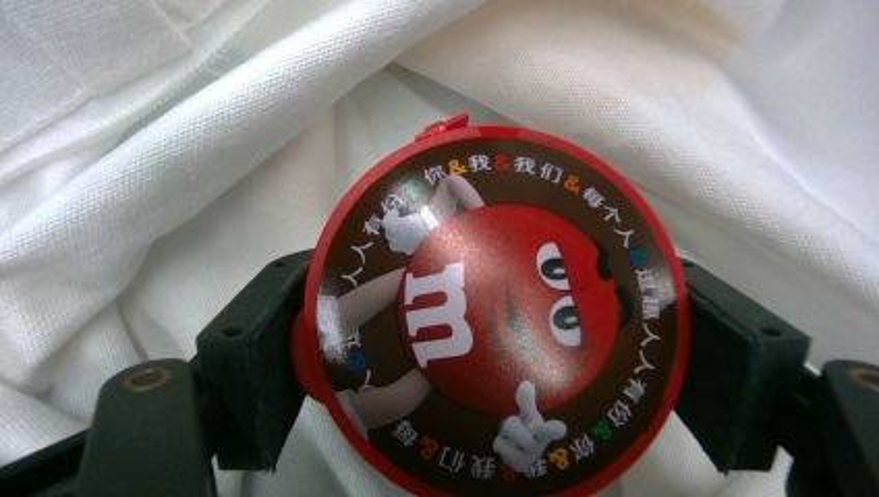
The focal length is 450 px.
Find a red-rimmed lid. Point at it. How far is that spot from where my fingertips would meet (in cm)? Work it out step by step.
Where the fingertips would meet: at (474, 274), depth: about 11.2 cm
Red-rimmed lid: at (492, 326), depth: about 7.0 cm
Forward = object depth - fingertip depth = 7.0 - 11.2 = -4.2 cm
Right of the fingertips: about -0.1 cm
Down from the fingertips: about 0.6 cm
Total distance = sqrt(forward^2 + right^2 + down^2) = sqrt((-4.2)^2 + (-0.1)^2 + 0.6^2) = 4.2 cm
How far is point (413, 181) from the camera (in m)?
0.077
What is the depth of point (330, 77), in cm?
10.5
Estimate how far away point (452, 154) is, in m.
0.078
